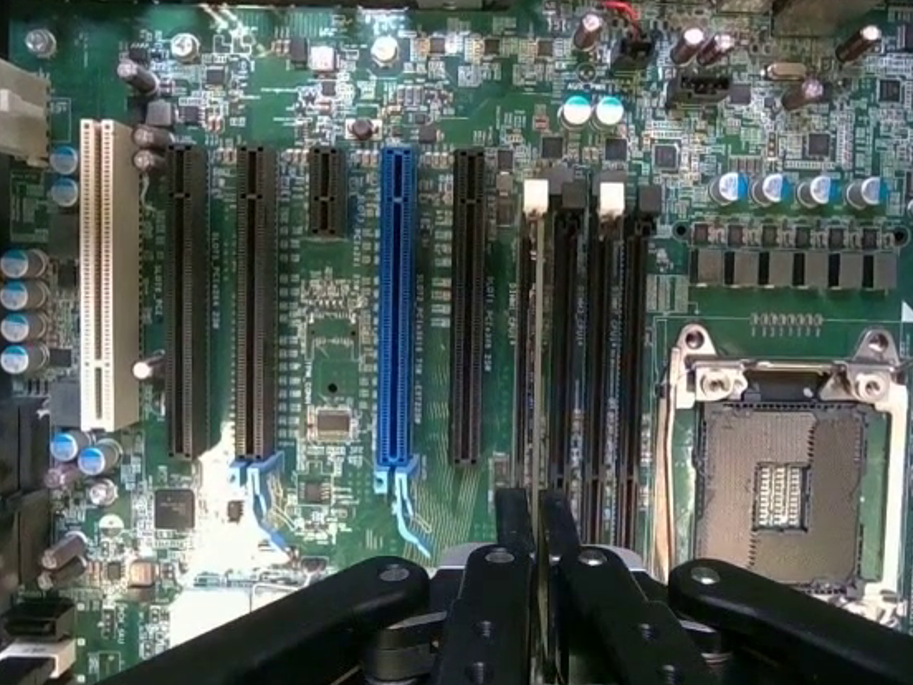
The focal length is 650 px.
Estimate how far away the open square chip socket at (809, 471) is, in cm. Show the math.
True size ≈ 7.6 cm
Endpoints: (661, 468), (906, 474)
Size in pixels = √((906 − 661)² + (474 − 468)²) = 245 px
Distance = focal length × true size ÷ size in pixels = 650 × 7.6 ÷ 245 = 20.2 cm
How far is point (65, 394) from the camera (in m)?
0.188
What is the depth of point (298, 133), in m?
0.191
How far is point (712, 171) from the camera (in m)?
0.193
